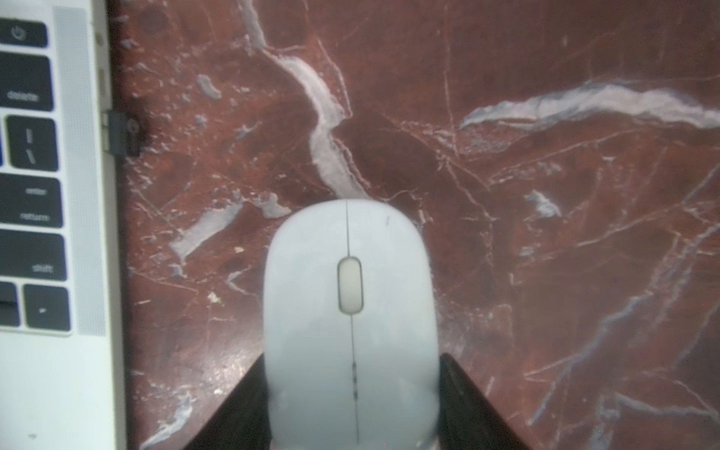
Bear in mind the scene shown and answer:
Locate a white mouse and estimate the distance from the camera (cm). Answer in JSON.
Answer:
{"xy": [351, 323], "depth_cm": 7.7}

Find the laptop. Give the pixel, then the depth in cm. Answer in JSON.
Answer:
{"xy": [59, 374], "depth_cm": 9.8}

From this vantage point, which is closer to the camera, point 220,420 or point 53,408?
point 220,420

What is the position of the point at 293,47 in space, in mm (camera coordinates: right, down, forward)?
(-22, -59, 92)

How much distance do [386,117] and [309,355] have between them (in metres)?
0.081

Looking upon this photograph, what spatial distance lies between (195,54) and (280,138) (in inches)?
1.59

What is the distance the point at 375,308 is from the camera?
7.8 cm

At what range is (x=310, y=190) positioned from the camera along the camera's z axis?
9.9cm

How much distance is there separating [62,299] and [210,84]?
9.3 cm

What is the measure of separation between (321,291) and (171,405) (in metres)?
0.094

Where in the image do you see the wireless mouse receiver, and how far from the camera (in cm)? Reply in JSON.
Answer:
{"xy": [124, 132], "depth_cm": 8.7}

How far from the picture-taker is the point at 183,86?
93 mm

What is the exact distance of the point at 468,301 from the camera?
10.6 cm

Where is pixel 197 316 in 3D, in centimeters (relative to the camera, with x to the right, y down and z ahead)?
(-6.5, 3.7, 10.5)

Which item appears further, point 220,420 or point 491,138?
point 491,138

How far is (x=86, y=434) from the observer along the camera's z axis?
0.331 feet

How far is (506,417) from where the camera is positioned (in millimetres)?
113

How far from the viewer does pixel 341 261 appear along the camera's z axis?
0.080 metres

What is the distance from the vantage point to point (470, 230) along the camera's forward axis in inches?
4.00
